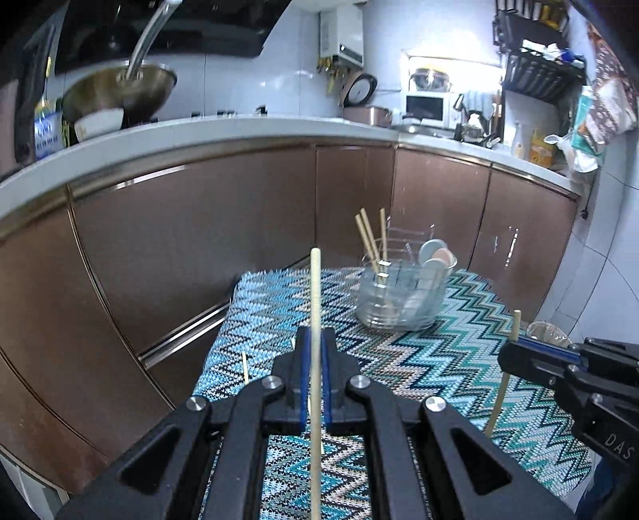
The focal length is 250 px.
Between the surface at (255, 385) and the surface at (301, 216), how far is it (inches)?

23.1 inches

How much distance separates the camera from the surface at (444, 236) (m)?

1.032 meters

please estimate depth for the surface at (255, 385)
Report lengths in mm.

79 millimeters

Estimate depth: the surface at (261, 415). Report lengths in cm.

6.6 centimeters

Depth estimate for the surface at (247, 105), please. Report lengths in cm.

92.3 centimeters

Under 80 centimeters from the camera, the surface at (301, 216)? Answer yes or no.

Yes

